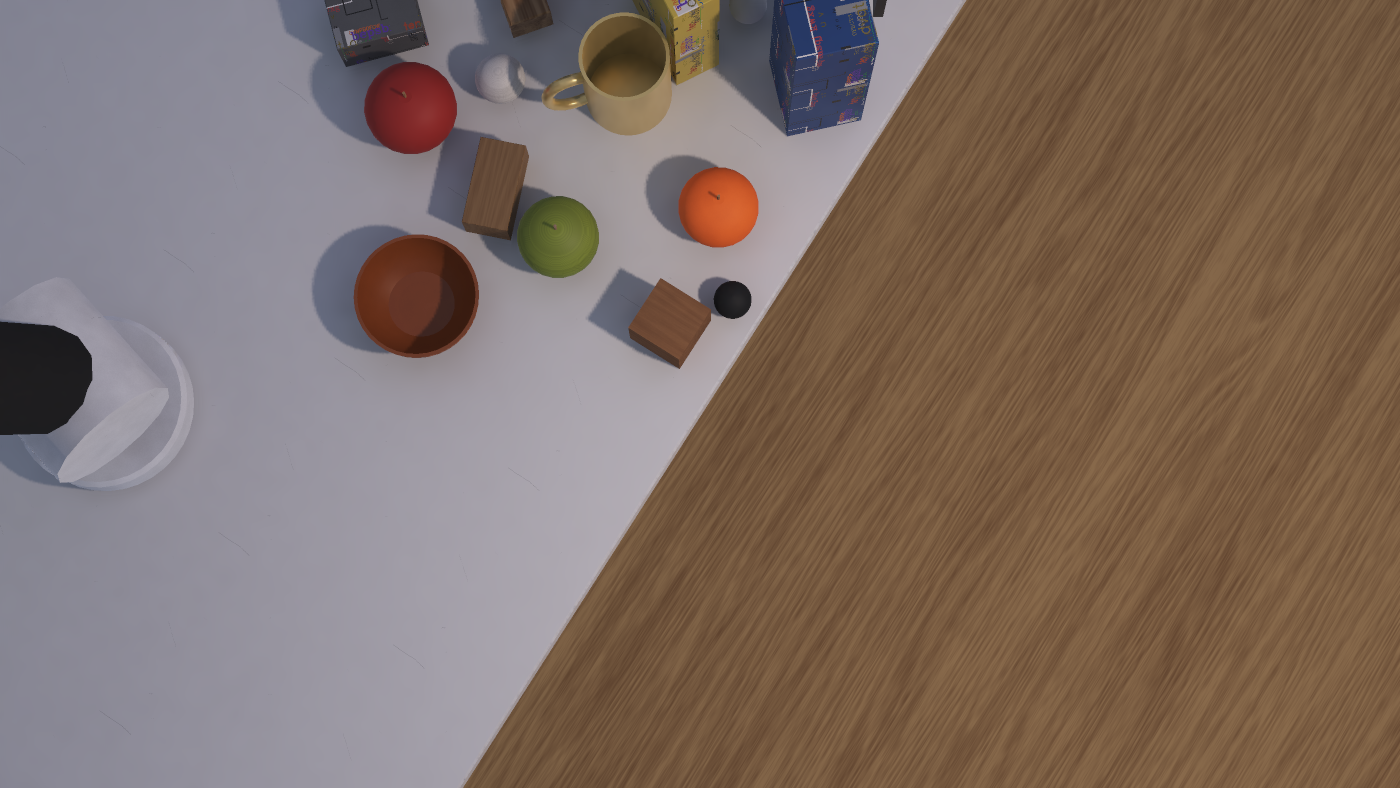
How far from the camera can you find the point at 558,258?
6.440ft

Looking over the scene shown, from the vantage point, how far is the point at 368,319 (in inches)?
78.29

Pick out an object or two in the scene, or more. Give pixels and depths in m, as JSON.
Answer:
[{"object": "block", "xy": [670, 323], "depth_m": 1.960}, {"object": "box", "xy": [822, 61], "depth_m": 1.833}]

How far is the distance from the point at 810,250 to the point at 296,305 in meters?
0.85

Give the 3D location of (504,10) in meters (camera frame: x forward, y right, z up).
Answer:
(2.020, -0.166, 0.326)

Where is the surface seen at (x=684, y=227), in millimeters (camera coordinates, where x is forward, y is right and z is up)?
(1990, -13, 139)

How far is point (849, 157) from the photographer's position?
2.03 meters

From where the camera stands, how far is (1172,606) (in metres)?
2.66

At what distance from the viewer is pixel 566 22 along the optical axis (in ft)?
6.73

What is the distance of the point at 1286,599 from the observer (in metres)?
2.66

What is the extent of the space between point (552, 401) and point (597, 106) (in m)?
0.25

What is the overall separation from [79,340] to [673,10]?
52.5cm

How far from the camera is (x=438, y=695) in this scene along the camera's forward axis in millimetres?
1964

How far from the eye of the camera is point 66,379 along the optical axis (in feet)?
5.80

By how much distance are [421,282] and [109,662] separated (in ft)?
1.34

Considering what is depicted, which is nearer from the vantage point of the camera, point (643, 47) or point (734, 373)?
point (643, 47)

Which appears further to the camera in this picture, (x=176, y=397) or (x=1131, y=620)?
(x=1131, y=620)
